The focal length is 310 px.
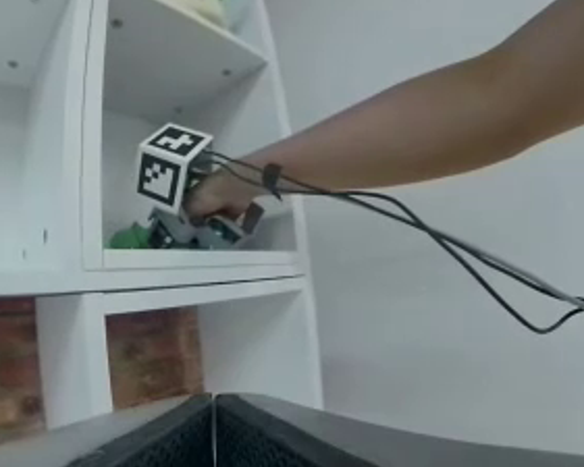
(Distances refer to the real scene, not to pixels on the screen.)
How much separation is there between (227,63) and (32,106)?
288 mm

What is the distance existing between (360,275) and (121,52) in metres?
0.640

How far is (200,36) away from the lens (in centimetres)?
36.6

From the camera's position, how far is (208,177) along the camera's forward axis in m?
0.363

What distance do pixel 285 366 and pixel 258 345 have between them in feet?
0.173

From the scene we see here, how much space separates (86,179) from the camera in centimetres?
19.9

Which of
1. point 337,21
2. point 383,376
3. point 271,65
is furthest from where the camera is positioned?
point 337,21

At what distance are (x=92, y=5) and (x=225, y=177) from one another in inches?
9.12

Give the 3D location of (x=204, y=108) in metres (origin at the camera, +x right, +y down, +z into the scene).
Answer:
(-0.149, -0.228, 0.531)

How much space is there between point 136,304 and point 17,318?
303mm

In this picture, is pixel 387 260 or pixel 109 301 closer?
pixel 109 301

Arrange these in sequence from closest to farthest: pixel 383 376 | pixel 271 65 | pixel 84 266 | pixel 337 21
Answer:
pixel 84 266 → pixel 271 65 → pixel 383 376 → pixel 337 21

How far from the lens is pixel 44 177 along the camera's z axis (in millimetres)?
226

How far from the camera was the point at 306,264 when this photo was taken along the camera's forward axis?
1.389ft

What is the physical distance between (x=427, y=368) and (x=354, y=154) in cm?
54.1

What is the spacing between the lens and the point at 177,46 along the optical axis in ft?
1.217

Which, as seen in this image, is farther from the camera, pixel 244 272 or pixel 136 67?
pixel 136 67

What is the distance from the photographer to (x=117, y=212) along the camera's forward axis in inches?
17.56

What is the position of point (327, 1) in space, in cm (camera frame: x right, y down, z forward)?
(13.0, -64.7, 79.1)

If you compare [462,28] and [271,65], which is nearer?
[271,65]

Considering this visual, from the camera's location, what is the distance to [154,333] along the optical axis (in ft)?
1.729

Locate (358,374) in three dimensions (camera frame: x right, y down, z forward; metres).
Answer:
(0.166, 0.328, 0.719)

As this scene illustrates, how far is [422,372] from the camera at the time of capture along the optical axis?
2.109ft
